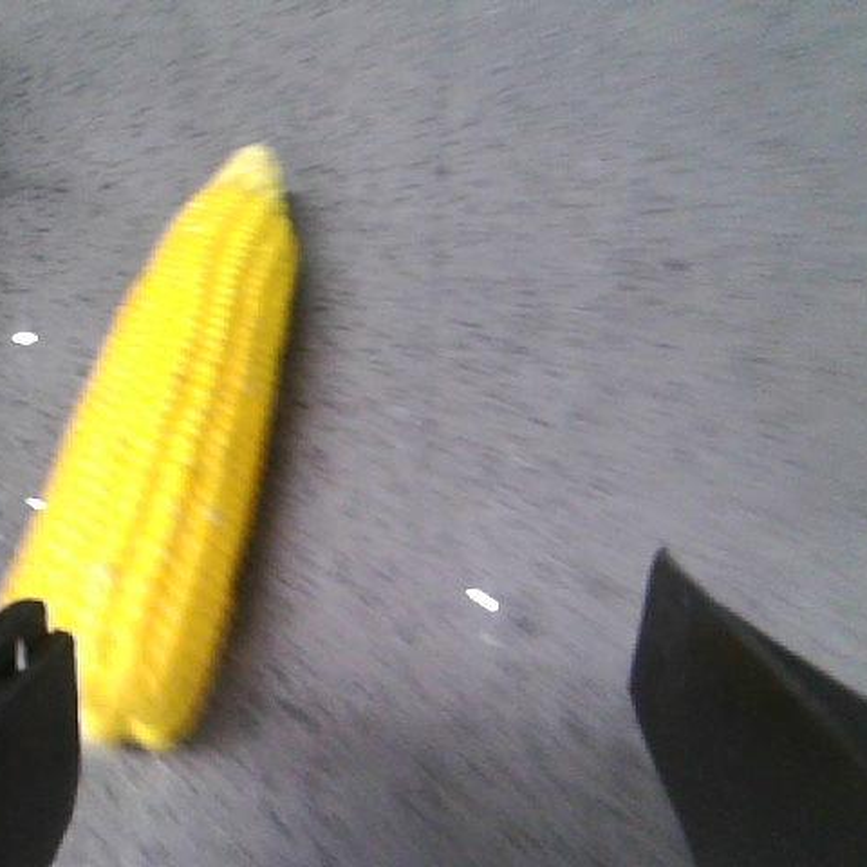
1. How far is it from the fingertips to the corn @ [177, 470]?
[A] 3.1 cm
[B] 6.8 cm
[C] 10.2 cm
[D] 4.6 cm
[C] 10.2 cm
